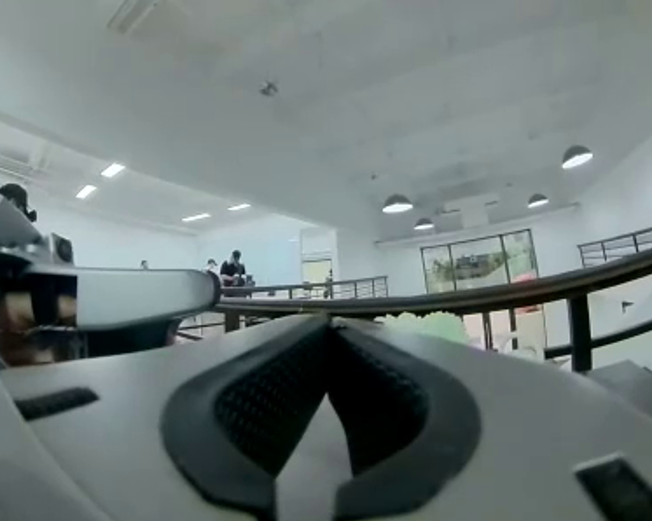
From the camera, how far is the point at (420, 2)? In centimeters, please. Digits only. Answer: 180.2
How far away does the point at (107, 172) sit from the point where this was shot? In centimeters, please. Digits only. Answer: 379.8
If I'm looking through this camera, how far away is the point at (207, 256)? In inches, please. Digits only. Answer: 260.4
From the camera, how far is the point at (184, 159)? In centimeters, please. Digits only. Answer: 277.2
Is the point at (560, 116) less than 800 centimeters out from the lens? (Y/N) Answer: Y
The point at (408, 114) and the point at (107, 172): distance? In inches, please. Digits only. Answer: 216.3
